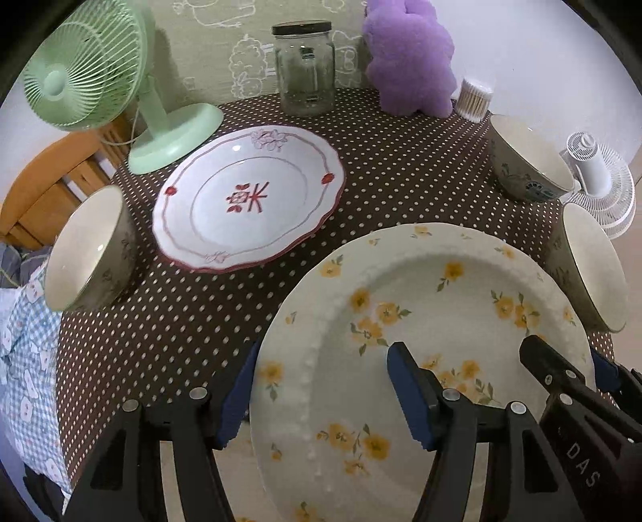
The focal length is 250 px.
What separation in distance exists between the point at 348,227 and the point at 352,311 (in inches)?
3.92

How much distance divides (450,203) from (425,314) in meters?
0.140

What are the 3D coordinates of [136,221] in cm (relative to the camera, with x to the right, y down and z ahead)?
(-22.0, -6.9, 22.2)

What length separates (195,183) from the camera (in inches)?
8.47

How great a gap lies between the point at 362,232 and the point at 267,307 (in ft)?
0.323

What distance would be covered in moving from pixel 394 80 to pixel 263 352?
35.0cm

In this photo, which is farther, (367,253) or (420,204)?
(420,204)

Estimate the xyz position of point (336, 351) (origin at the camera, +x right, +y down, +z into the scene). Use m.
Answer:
(0.006, 0.035, 0.117)

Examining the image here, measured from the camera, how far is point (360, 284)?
4.93 inches

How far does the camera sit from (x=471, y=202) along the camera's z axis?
21.6 cm

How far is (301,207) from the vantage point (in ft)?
0.660

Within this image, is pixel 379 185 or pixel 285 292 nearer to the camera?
pixel 285 292

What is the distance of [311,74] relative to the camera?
0.214m

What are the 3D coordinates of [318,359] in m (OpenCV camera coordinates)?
(-0.002, 0.036, 0.107)

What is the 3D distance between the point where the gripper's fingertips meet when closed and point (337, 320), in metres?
0.020

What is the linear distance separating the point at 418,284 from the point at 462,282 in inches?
1.20

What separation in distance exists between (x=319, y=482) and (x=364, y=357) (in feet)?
0.224

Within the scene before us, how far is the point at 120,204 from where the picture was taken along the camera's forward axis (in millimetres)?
140

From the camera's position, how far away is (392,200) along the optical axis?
21.6cm

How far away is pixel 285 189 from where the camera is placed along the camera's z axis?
0.217 meters

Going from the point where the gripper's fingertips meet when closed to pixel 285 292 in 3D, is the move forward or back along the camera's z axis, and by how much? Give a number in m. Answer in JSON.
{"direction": "forward", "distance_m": 0.051}

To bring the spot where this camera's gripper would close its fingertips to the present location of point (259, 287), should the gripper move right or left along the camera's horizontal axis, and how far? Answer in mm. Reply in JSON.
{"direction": "left", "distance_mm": 48}

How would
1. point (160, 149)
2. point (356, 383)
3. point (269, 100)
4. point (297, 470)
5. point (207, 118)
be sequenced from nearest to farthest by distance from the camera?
point (297, 470)
point (356, 383)
point (160, 149)
point (207, 118)
point (269, 100)

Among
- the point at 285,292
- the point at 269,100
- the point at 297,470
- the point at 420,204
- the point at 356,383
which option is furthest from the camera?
the point at 269,100

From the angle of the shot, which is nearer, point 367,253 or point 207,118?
point 367,253

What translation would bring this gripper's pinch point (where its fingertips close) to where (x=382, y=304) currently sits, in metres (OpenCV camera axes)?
(0.032, -0.021, 0.002)

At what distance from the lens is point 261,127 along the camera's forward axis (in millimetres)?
224
